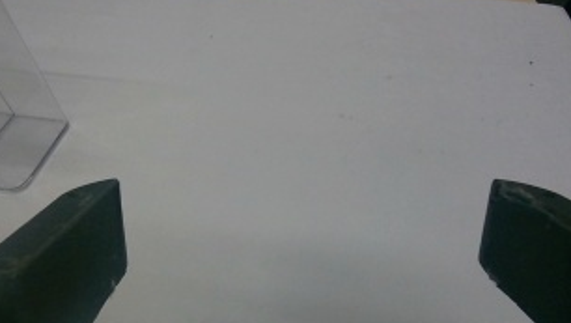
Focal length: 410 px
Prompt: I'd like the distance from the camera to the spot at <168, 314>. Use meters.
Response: Roughly 0.177 m.

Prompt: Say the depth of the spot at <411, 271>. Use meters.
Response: Close to 0.191 m.

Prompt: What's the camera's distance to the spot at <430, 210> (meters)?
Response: Close to 0.213 m.

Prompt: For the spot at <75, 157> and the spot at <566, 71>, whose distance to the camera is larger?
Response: The spot at <566, 71> is the farther one.

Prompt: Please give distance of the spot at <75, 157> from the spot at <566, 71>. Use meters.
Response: It comes to 0.324 m.

